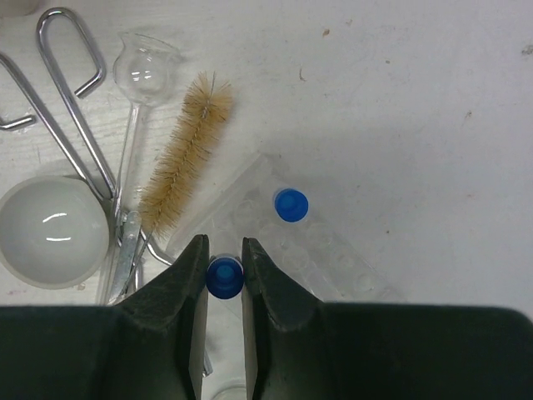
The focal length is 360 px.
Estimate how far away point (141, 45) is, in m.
0.208
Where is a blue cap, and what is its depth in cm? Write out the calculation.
Position in the image: (290, 199)
Edge pixels: (274, 205), (308, 205)
Size in the image = 308 - 274 = 34 px
Physical size ≈ 2.0 cm
Distance = focal length * physical size / size in the image = 360 * 2.0 / 34 = 21.2 cm
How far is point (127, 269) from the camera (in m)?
0.231
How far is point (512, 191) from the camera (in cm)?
23.9
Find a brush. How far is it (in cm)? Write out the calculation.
Position in the image: (196, 133)
Edge pixels: (151, 236), (215, 86)
Size in the image = sqrt((215 - 151)^2 + (236 - 86)^2) = 163 px
Physical size ≈ 9.9 cm
Distance = focal length * physical size / size in the image = 360 * 9.9 / 163 = 21.9 cm
